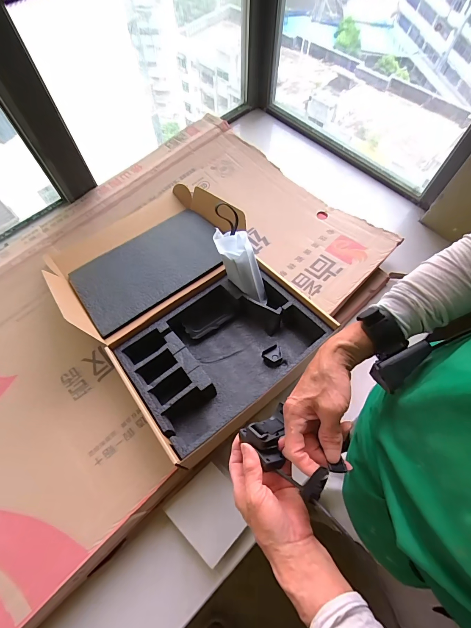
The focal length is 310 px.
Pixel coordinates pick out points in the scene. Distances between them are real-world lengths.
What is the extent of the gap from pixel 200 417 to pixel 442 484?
0.390m

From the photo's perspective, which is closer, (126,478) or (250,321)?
(126,478)

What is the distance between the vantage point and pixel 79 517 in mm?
531

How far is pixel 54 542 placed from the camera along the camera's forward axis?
1.701 feet

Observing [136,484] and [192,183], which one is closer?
[136,484]

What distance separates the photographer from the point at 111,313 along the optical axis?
630mm

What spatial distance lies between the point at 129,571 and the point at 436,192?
114.1cm

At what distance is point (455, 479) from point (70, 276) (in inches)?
31.37

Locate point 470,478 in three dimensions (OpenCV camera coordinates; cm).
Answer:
(20.5, 14.3, 26.7)

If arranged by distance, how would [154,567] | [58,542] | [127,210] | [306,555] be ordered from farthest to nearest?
1. [127,210]
2. [154,567]
3. [58,542]
4. [306,555]

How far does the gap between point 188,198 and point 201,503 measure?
720 millimetres

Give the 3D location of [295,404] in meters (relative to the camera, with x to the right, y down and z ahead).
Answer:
(0.073, 0.111, 0.373)

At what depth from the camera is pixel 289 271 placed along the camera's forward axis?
76.7 centimetres

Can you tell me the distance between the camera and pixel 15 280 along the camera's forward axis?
0.742 m

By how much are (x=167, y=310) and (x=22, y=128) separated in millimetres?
524

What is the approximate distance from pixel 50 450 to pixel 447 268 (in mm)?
725

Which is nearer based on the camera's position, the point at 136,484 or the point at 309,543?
the point at 309,543

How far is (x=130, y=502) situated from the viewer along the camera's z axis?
52.9 centimetres

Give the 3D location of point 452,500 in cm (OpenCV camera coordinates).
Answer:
(20.1, 17.3, 28.4)

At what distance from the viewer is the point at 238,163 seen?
36.59 inches

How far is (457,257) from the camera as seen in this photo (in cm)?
35.8

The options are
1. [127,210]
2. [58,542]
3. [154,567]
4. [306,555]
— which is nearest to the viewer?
[306,555]

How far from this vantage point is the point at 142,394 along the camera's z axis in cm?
55.5
